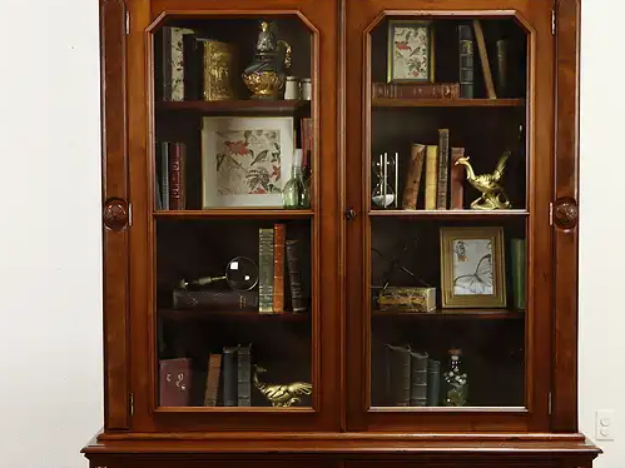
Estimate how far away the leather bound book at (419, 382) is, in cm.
268.6
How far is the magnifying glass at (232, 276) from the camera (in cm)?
269.9
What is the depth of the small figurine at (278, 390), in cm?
268.9
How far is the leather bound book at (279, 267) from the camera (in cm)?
269.3
